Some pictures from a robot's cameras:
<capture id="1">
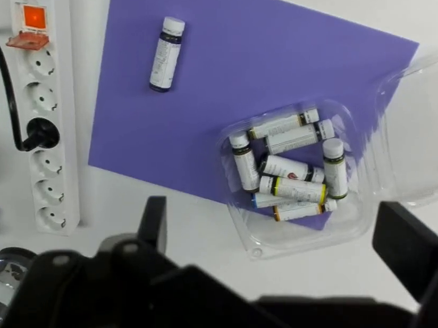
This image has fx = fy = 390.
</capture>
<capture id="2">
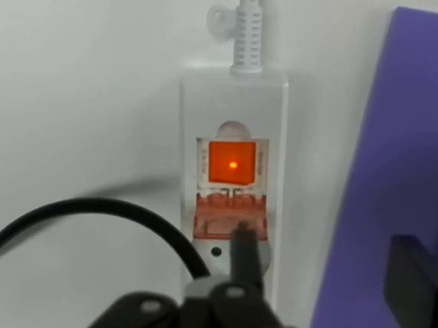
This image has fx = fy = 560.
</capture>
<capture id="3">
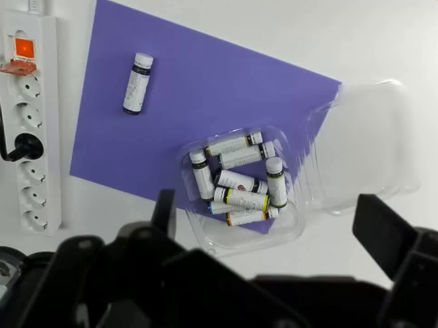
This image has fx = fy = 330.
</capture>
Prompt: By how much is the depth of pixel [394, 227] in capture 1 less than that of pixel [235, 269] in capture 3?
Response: 439mm

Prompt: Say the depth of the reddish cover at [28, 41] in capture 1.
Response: 396mm

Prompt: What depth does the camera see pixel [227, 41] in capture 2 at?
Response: 285mm

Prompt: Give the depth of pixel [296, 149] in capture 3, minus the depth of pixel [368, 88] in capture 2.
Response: 199mm

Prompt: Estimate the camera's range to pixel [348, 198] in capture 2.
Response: 306mm

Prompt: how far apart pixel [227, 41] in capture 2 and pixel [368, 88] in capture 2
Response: 75mm

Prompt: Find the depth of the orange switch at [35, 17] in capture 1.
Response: 394mm

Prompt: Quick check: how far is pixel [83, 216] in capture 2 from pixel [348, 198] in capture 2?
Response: 146mm

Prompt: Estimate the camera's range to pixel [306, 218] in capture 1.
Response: 532mm

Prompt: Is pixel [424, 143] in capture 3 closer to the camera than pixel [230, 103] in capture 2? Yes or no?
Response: no

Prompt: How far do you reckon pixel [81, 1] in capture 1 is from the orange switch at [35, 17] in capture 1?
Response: 54mm

